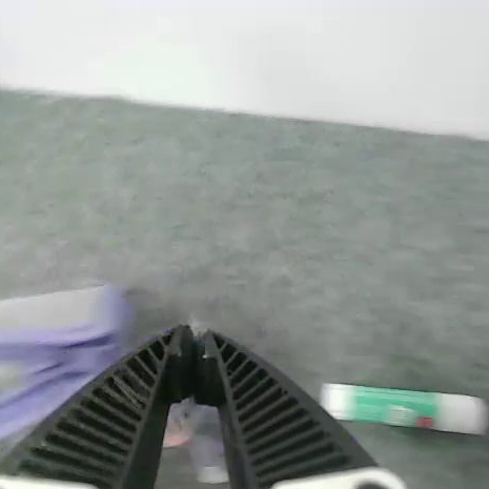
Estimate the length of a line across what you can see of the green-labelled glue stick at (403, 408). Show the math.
Physical size ≈ 1.9 cm
Edge pixels: (402, 425), (406, 390)
Apparent size = √((406 - 402)² + (425 - 390)²) = 35 px
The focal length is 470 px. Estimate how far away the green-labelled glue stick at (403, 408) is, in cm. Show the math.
Distance = focal length × physical size / apparent size = 470 × 1.9 / 35 = 25.5 cm
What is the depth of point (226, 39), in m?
0.395
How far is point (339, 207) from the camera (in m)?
0.369
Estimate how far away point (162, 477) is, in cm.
27.4
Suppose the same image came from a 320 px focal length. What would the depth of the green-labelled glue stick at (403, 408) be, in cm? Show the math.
Distance = focal length × physical size / apparent size = 320 × 1.9 / 35 = 17.4 cm
